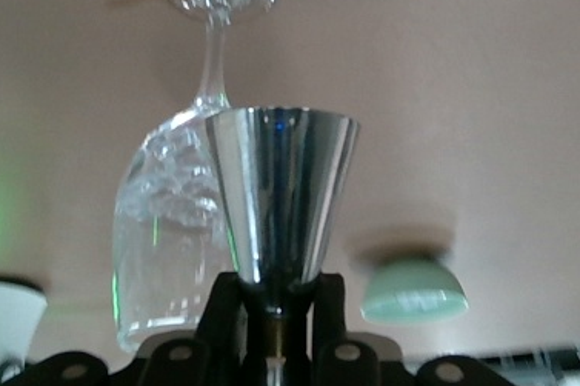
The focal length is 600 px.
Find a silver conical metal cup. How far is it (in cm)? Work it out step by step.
Location: (282, 160)
Edge pixels: (282, 108), (282, 312)
Size in the image = 312 - 108 = 204 px
Real size ≈ 4.8 cm
Depth = focal length · real size / size in the image = 600 · 4.8 / 204 = 14.1 cm
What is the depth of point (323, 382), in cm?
10.8
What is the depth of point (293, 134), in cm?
14.0
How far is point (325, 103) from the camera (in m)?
0.448
